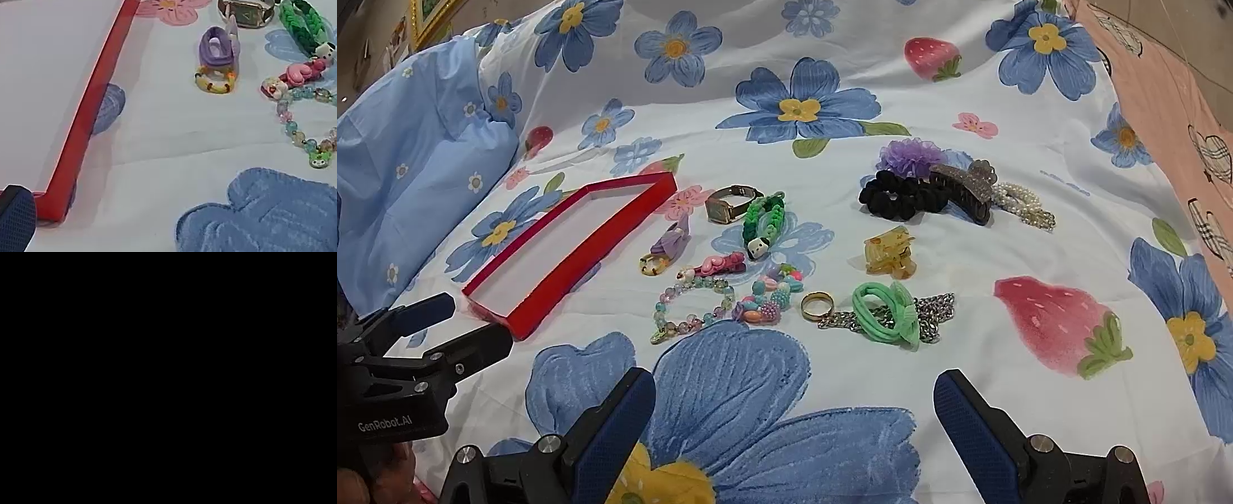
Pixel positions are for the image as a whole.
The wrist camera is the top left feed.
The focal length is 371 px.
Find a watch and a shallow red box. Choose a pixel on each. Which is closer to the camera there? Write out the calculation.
Watch: at (247, 7), depth: about 33.4 cm
Shallow red box: at (111, 41), depth: about 29.1 cm
Comparison: 29.1 < 33.4
Closer: shallow red box
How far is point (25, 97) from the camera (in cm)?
27.9
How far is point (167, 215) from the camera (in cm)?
19.4
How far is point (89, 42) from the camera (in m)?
0.33
